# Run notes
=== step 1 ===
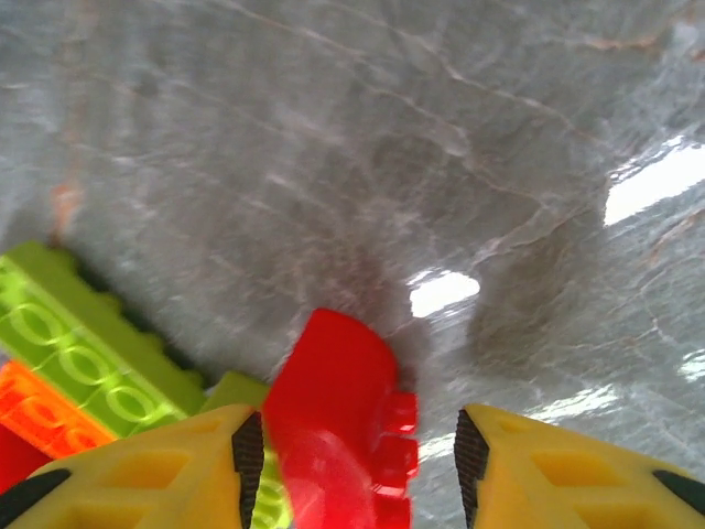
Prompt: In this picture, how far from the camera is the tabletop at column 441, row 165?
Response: 3.1 inches.

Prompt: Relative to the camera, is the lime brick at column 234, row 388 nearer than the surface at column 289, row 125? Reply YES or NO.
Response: NO.

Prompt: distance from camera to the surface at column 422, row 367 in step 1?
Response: 4.1 inches.

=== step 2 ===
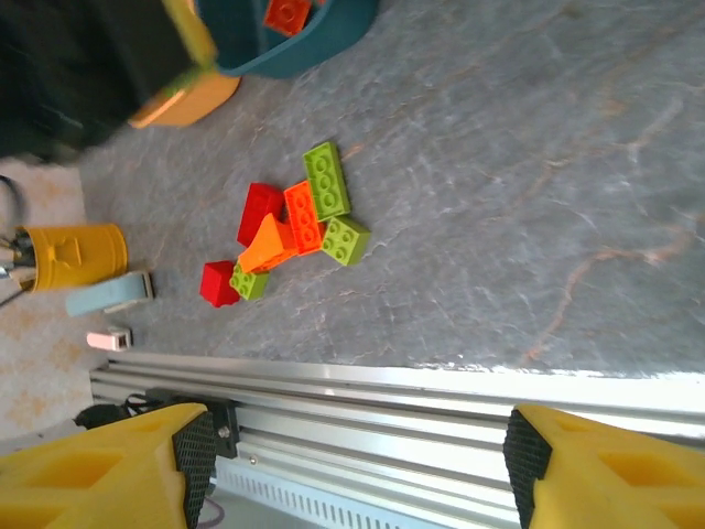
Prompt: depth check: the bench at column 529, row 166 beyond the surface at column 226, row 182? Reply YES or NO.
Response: NO.

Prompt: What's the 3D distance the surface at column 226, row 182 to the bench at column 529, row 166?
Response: 12.8 inches.

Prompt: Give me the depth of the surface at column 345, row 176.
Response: 14.9 inches.

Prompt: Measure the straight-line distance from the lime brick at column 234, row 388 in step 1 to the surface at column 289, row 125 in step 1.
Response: 2.8 inches.

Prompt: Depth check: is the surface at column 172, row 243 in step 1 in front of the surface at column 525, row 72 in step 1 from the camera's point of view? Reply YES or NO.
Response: NO.

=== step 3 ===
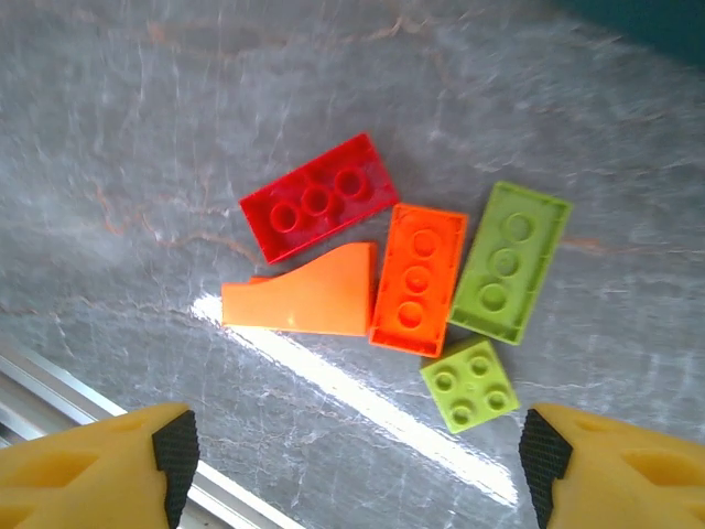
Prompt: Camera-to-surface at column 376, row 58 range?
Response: 7.8 inches.

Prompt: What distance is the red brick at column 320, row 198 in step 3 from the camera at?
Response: 7.4 inches.

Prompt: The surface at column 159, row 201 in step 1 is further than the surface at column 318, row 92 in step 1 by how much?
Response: 0.8 inches.

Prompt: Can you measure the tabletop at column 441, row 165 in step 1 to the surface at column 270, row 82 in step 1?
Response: 1.4 inches.

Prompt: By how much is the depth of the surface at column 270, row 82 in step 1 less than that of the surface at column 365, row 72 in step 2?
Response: 10.9 inches.

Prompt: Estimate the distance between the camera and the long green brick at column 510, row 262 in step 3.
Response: 7.3 inches.

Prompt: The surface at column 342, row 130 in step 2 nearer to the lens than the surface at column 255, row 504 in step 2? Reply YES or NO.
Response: YES.

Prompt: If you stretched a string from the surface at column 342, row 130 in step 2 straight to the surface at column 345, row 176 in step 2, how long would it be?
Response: 1.6 inches.

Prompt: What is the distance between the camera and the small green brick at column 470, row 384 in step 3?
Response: 7.2 inches.

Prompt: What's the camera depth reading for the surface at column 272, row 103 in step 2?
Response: 16.7 inches.

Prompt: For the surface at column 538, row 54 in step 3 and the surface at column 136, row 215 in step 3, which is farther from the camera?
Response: The surface at column 136, row 215 in step 3.

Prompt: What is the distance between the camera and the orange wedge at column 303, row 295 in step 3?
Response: 7.0 inches.

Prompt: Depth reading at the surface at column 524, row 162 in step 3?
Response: 7.5 inches.

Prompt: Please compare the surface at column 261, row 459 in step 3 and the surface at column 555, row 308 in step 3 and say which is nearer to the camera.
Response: The surface at column 555, row 308 in step 3.

